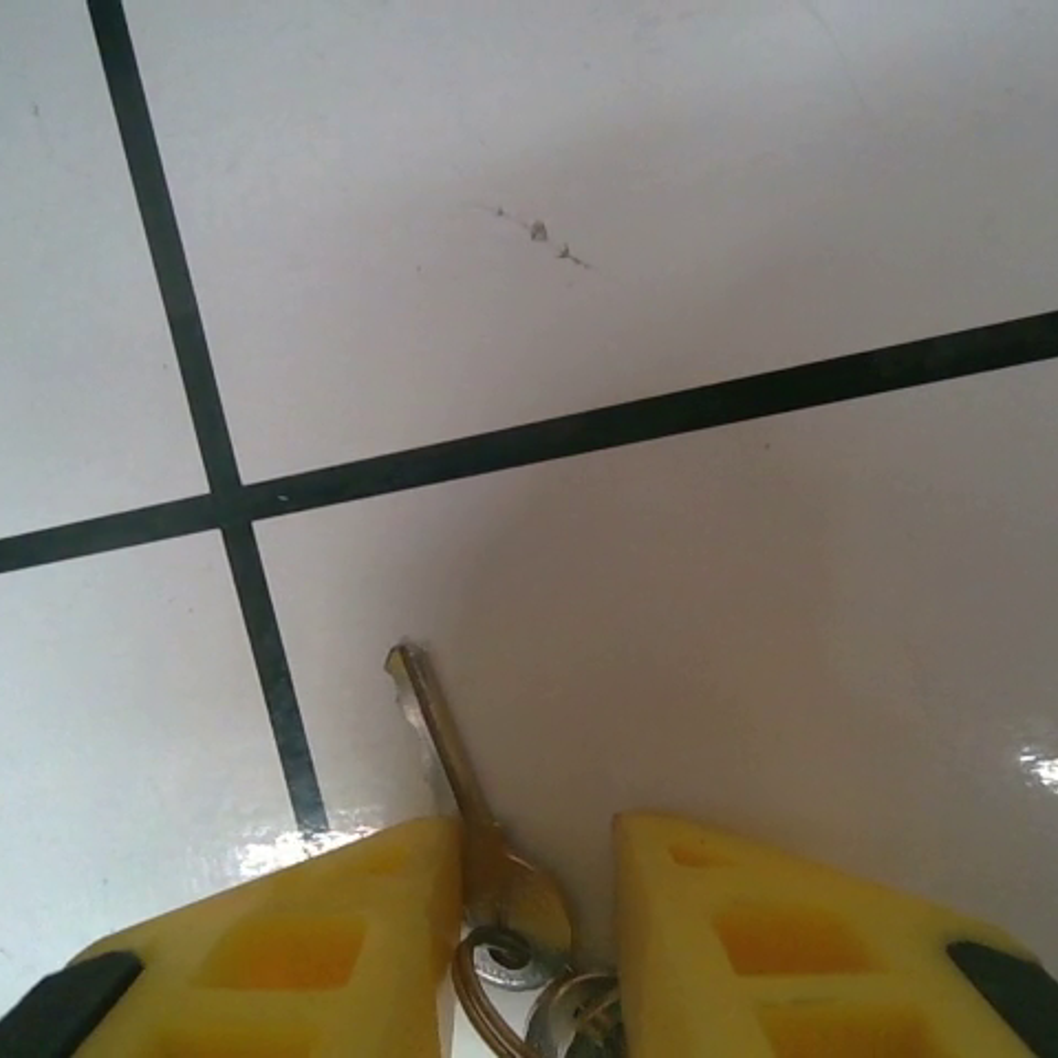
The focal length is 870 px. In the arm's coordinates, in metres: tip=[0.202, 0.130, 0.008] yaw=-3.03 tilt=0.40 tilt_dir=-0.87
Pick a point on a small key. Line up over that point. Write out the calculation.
Small key: at (508, 891)
Going straight down, the gripper lands at: (534, 859)
Offset right in the picture ≈ -0.002 m
Offset up in the picture ≈ -0.004 m
Picture right, in the arm's axes = (cos(yaw), sin(yaw)) = (cos(-3.03), sin(-3.03)) = (-0.994, -0.111)
Picture up, in the arm's axes = (-sin(yaw), cos(yaw)) = (0.111, -0.994)
Move = offset right × picture right + offset up × picture up = -0.002 × (-0.994, -0.111) + (-0.004) × (0.111, -0.994) = (0.002, 0.004) m
Goal = tip + move = (0.202, 0.130) + (0.002, 0.004) = (0.204, 0.134) m
Length of the move = √(0.002² + 0.004²) = 0.004 m
Lined up to begin with (within 0.02 m)? 0.004 < 0.02, so yes
